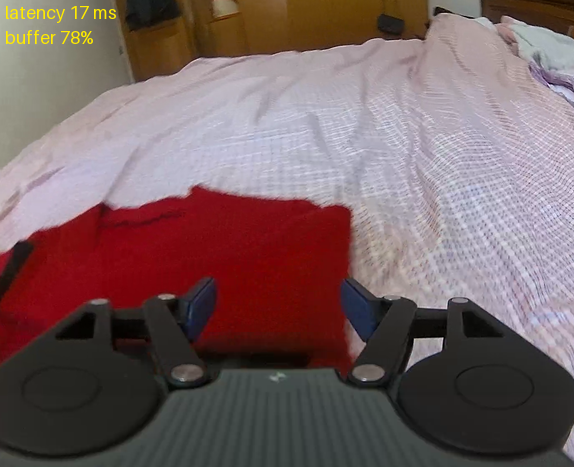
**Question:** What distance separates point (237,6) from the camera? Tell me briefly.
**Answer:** It's about 2019 mm away.

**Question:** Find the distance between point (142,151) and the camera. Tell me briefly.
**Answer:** About 493 mm from the camera.

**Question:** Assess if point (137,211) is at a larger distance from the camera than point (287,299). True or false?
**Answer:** True

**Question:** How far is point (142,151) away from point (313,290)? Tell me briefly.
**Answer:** Roughly 430 mm.

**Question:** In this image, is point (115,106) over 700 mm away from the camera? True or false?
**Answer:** True

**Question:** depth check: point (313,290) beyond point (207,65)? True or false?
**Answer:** False

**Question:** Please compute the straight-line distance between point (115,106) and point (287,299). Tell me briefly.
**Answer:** roughly 1030 mm

